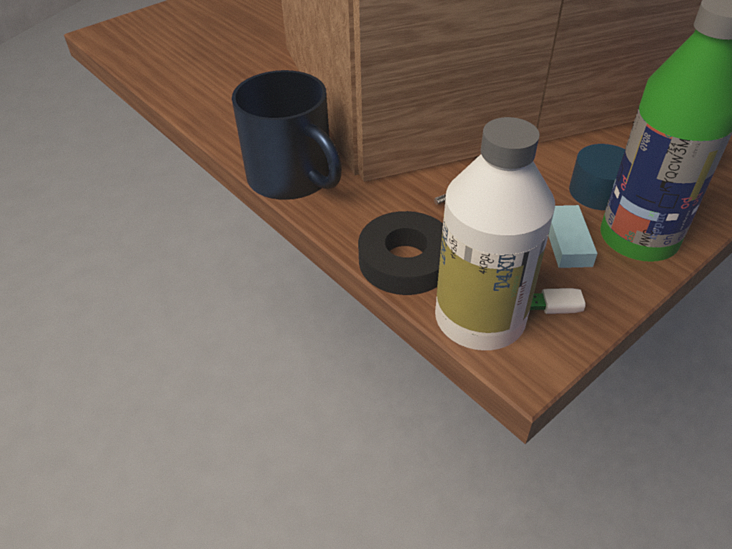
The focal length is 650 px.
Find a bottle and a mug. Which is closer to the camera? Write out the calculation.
Bottle: pixel (494, 239), depth ~ 36.7 cm
Mug: pixel (288, 141), depth ~ 51.1 cm
Compare the depths: 36.7 < 51.1
Answer: bottle
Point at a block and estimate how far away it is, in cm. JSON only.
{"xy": [571, 238], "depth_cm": 49.3}
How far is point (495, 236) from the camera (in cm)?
36.5
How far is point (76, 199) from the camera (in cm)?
192.0
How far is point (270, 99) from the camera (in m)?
0.562
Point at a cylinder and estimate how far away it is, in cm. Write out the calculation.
Pixel: (595, 174)
Edges: (584, 205), (603, 144)
Size in pixels = sqrt((603 - 584)**2 + (205 - 144)**2) = 64 px
True size ~ 5.5 cm
Distance from the camera = focal length * true size / size in pixels = 650 * 5.5 / 64 = 55.9 cm
